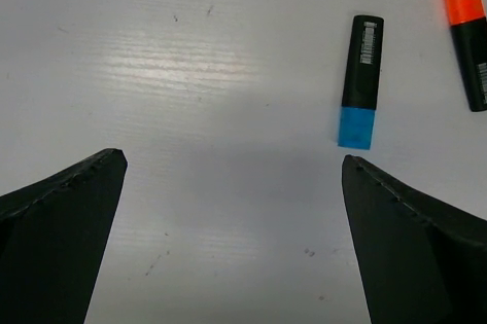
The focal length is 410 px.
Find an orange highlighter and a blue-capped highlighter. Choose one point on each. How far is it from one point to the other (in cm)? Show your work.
Orange highlighter: pixel (465, 9), depth ~ 31.2 cm
Blue-capped highlighter: pixel (364, 55), depth ~ 31.3 cm
Gap across the image ~ 8.7 cm
Depth gap = 31.3 - 31.2 = 0.1 cm
Total distance = sqrt(gap across the image**2 + depth gap**2) = sqrt(8.7**2 + 0.1**2) = 8.7 cm
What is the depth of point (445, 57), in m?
0.33
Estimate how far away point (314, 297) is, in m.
0.33
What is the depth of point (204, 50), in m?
0.32
